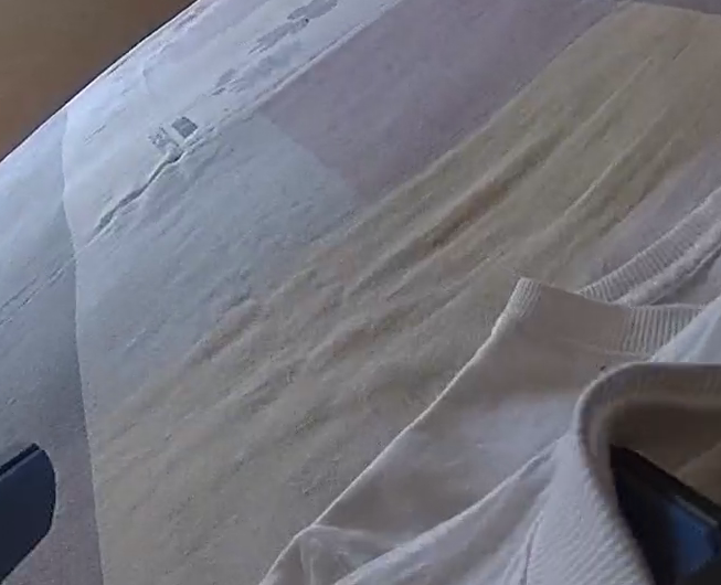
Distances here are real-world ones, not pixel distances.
point [41, 112] to point [3, 519] straight line - 225.2 centimeters
range to point [433, 429] - 25.3 centimeters
depth difference (point [167, 568] farther than point [428, 523]) - 4.7 centimeters
